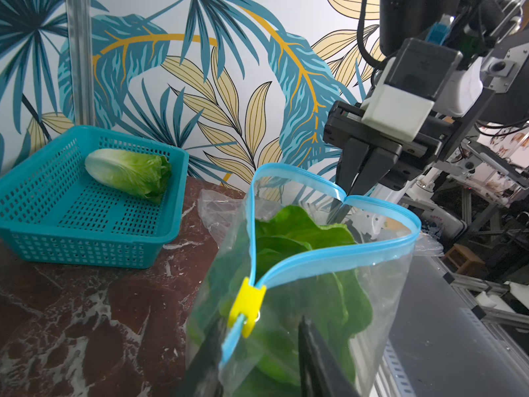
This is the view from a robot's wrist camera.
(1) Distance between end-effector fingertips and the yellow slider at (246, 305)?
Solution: My estimate: 2.0 centimeters.
